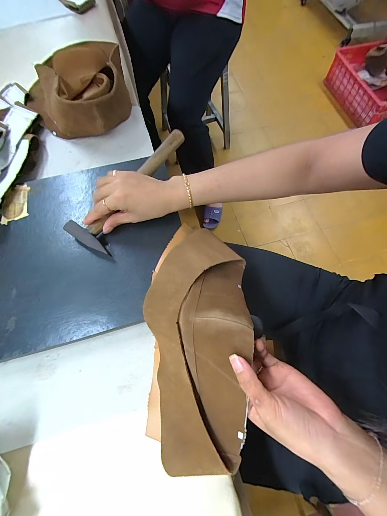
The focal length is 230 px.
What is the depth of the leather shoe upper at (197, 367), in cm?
30.1
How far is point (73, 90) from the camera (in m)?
0.43
